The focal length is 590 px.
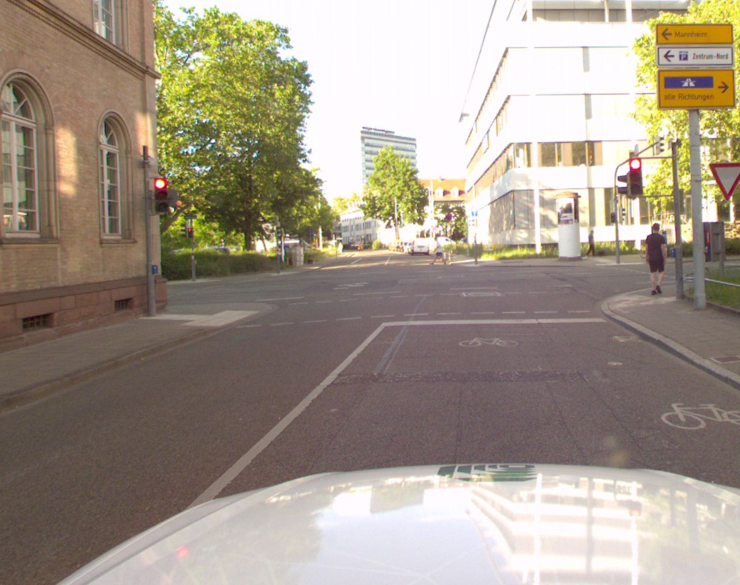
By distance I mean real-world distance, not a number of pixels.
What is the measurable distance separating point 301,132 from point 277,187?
357 inches

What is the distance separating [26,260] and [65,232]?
1.22m

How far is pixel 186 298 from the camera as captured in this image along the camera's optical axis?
2167 centimetres

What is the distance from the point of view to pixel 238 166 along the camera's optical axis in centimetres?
3959

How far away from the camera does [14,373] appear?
8924mm

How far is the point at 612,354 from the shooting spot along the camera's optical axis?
7.64 meters

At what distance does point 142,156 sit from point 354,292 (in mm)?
7212

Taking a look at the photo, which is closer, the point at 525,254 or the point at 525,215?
the point at 525,254

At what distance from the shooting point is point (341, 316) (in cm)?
1339

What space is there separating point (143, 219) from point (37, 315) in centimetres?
467

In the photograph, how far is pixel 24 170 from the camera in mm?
11844

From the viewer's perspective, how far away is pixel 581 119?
44.2 m

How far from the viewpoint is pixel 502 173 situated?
52451 millimetres

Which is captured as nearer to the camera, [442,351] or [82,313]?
[442,351]

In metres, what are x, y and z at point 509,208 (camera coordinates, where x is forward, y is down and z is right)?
(47.54, -6.88, 11.89)

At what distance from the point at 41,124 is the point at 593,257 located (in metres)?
32.1

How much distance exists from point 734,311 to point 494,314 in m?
4.57

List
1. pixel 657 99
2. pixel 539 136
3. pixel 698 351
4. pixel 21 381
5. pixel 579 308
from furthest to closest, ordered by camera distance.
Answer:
pixel 539 136 → pixel 579 308 → pixel 657 99 → pixel 21 381 → pixel 698 351

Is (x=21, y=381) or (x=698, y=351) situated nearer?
(x=698, y=351)

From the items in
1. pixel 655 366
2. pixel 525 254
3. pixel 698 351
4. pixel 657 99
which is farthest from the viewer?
pixel 525 254

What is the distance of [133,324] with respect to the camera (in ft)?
45.3

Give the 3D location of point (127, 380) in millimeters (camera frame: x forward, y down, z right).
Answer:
(8569, 1082, -2998)

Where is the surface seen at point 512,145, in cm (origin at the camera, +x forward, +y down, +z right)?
(4506, -1154, 1159)
